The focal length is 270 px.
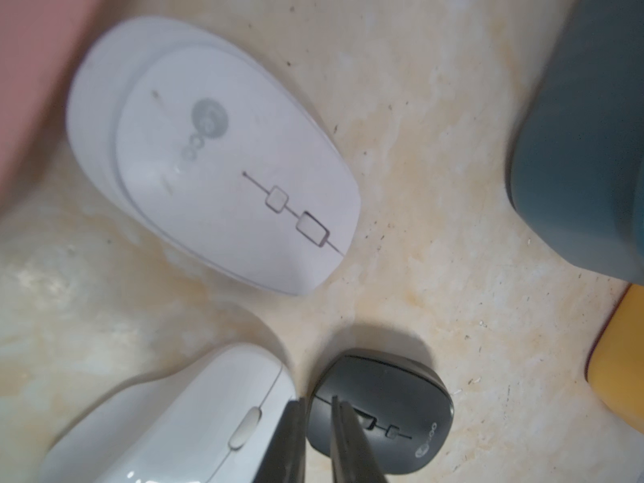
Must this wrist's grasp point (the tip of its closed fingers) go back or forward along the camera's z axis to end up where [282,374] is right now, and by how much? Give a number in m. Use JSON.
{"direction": "forward", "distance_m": 0.025}

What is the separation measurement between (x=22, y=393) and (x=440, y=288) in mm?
189

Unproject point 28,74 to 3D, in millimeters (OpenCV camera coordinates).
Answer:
(-79, -42, 70)

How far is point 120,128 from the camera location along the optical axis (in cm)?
6.6

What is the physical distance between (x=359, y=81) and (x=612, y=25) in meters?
0.14

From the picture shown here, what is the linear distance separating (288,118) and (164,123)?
36 mm

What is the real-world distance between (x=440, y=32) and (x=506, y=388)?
24.0 cm

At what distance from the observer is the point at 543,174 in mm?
144

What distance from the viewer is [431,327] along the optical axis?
0.546 ft

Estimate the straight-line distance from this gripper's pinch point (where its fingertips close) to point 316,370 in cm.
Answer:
4.3

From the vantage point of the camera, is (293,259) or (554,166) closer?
(293,259)

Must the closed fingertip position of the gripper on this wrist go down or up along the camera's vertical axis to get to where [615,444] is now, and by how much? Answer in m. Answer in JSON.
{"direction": "down", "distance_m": 0.217}

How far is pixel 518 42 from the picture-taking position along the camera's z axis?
0.15 metres

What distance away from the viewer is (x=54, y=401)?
8.8cm

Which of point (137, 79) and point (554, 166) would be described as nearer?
point (137, 79)

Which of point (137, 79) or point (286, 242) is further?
point (286, 242)

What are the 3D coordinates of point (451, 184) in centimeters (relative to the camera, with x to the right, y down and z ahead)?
(6.9, -2.8, 14.9)

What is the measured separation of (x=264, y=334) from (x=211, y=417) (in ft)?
0.12

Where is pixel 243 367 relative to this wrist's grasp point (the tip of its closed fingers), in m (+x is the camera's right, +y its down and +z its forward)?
(-0.026, -0.007, 0.011)

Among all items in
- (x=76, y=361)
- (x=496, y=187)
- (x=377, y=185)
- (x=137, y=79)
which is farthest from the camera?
(x=496, y=187)

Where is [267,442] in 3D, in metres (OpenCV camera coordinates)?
(-0.023, 0.078, 0.108)

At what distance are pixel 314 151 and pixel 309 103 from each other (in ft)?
0.09

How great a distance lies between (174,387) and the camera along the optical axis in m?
0.10

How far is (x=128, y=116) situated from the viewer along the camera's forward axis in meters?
0.07

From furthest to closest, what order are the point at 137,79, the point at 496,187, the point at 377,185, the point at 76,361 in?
the point at 496,187, the point at 377,185, the point at 76,361, the point at 137,79

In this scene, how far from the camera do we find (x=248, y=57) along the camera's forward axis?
7.8 centimetres

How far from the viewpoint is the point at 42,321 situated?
0.08m
